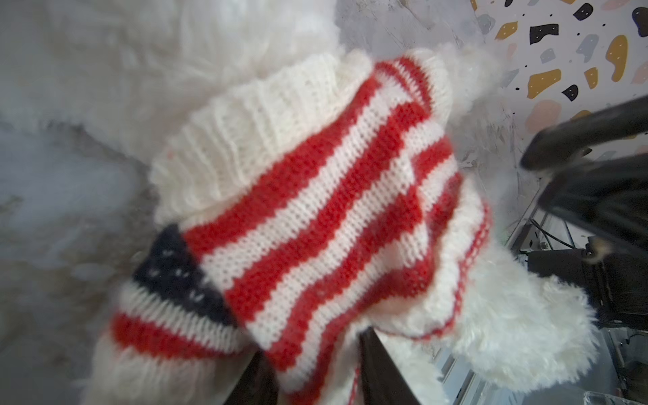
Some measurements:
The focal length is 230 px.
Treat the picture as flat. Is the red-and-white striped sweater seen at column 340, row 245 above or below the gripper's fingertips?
Above.
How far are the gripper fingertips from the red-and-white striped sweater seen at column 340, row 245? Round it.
Approx. 5 cm.
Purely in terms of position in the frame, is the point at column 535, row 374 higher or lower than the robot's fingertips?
Lower.
